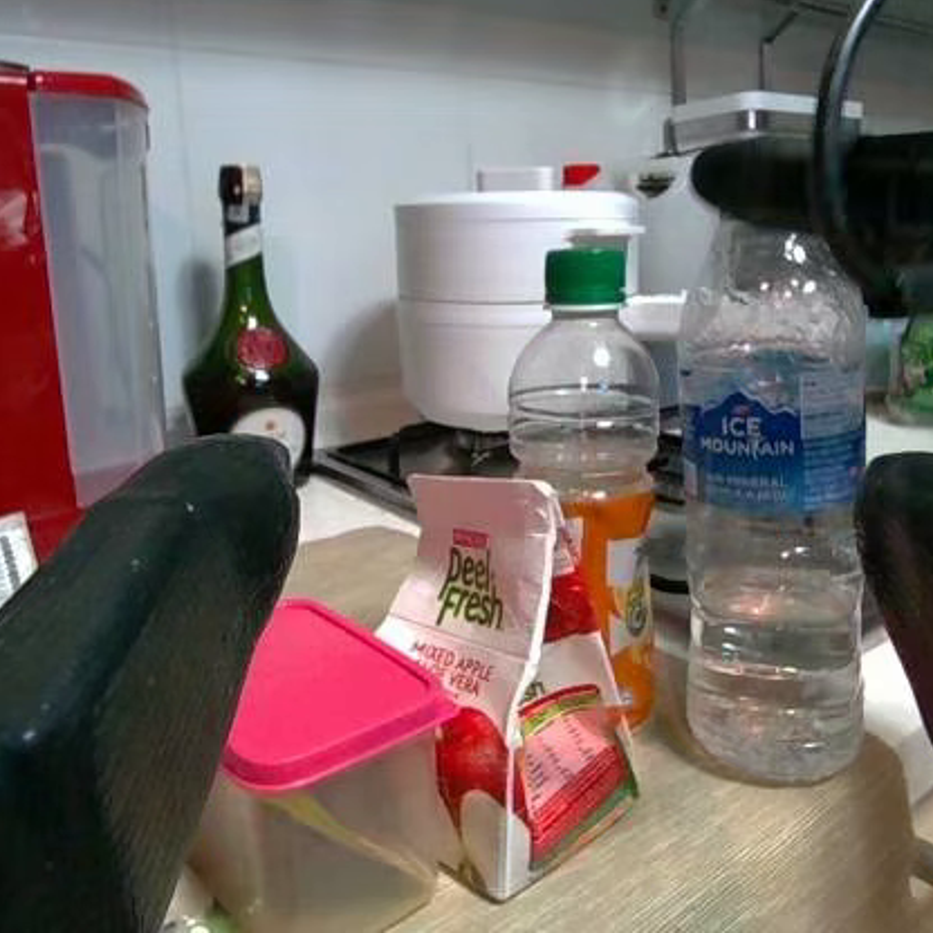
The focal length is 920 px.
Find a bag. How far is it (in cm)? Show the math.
Location: (492, 608)
Opposite edges: (448, 479), (552, 864)
Size in the image = √((552 − 448)² + (864 − 479)²) = 399 px
True size ≈ 11.8 cm
Depth = focal length × true size / size in the image = 920 × 11.8 / 399 = 27.2 cm
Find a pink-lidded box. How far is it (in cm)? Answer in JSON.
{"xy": [321, 826], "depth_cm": 23.5}
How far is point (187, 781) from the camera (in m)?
0.073
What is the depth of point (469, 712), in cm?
26.9
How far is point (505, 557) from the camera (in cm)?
27.9
